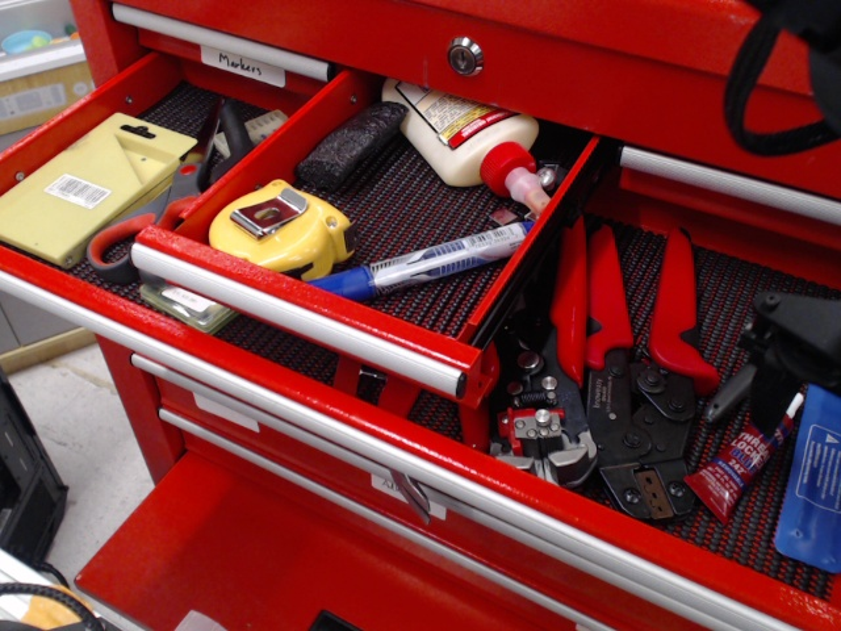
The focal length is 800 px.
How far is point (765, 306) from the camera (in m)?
0.307
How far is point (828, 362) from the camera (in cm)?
31.1
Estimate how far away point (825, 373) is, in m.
0.309
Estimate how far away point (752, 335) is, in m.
0.321
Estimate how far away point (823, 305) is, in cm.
30.5
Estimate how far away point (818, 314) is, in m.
0.303
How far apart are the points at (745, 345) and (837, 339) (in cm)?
3.7
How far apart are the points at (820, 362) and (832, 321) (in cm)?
1.9
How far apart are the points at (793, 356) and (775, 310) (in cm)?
2.2
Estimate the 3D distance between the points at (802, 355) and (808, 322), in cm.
1.8
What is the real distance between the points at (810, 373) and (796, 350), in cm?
1.0
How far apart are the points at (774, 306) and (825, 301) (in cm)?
1.9
